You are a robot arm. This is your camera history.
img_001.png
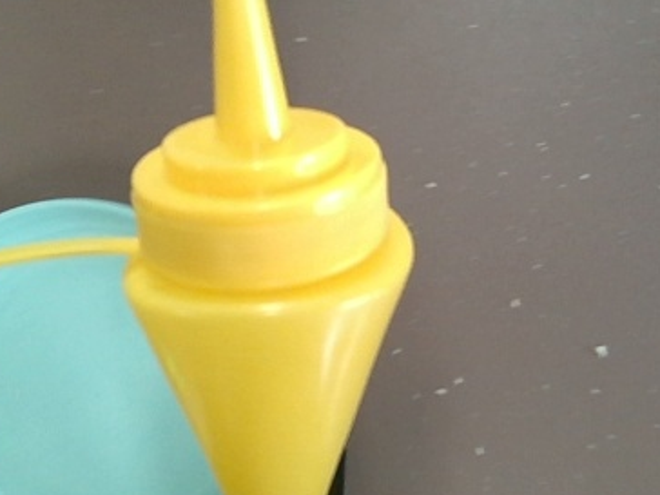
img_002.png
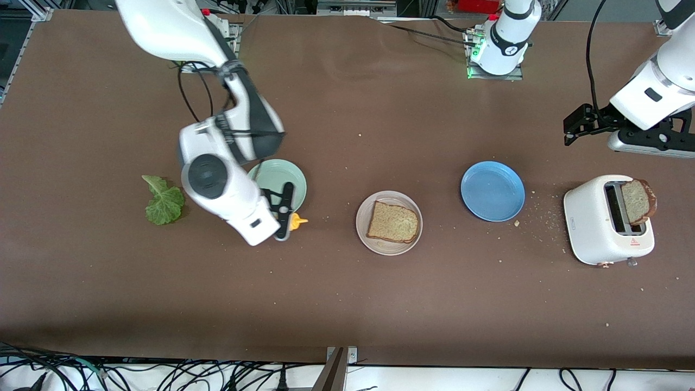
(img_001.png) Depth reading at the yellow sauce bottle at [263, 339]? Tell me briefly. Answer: I'd say 4.0 inches.
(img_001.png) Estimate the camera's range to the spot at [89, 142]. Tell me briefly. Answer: About 13.9 inches.
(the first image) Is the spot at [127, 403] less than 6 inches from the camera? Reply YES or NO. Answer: NO.
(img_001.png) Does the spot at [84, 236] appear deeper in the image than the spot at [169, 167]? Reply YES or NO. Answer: YES.
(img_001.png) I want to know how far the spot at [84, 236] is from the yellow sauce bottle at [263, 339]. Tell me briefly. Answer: Straight line: 10.5 inches.
